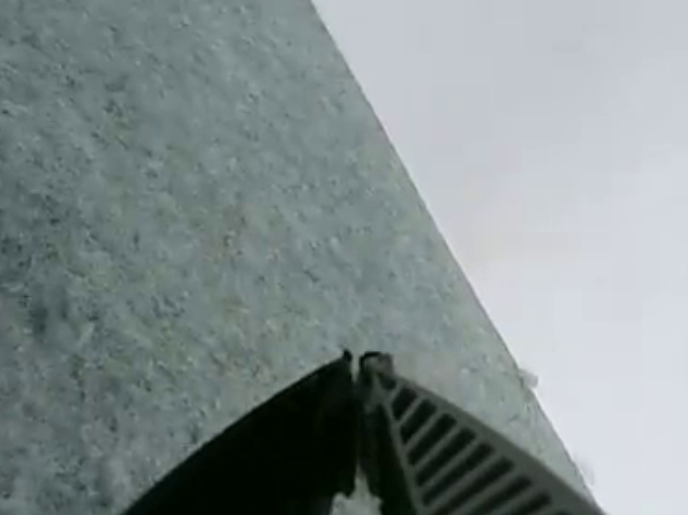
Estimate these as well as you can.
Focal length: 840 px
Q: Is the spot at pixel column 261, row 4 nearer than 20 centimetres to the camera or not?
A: No.
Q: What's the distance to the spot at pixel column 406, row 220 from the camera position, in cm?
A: 45.2 centimetres or so.
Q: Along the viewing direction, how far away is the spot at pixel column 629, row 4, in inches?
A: It's roughly 16.8 inches from the lens.
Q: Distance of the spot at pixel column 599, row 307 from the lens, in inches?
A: Roughly 17.9 inches from the viewpoint.
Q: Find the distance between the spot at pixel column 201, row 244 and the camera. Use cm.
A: Its depth is about 30.7 centimetres.
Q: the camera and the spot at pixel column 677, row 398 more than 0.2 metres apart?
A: Yes.
